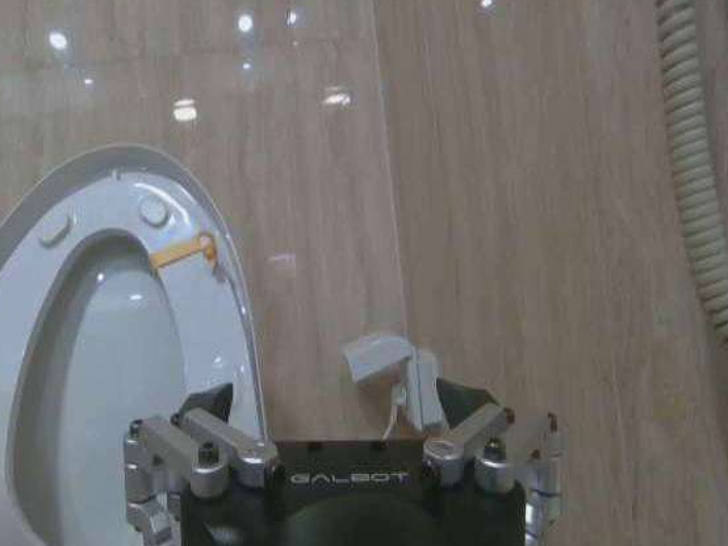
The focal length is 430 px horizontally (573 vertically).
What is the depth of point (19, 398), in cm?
50.1
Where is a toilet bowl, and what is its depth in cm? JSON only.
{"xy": [101, 310], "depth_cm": 57.5}
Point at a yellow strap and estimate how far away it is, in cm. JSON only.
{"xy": [204, 244], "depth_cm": 55.3}
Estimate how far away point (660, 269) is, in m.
0.304
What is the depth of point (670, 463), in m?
0.308
